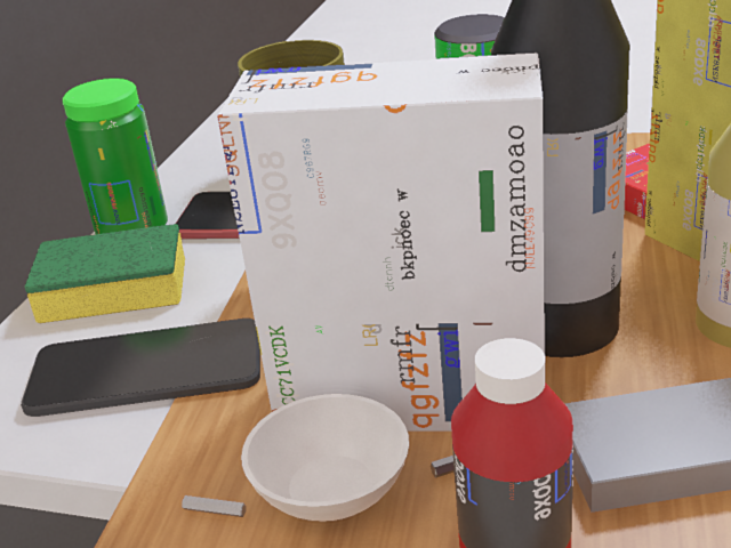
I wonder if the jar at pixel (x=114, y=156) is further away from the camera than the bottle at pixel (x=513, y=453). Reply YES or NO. YES
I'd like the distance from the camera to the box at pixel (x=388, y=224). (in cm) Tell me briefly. Close to 51 cm.
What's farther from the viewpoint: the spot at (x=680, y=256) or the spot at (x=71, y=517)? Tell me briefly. That would be the spot at (x=71, y=517).
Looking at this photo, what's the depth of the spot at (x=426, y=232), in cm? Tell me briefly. Maybe 51 cm.
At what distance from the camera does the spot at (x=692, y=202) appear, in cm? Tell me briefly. Roughly 69 cm.
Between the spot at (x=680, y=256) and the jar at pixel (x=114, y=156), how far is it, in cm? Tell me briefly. They're about 43 cm apart.
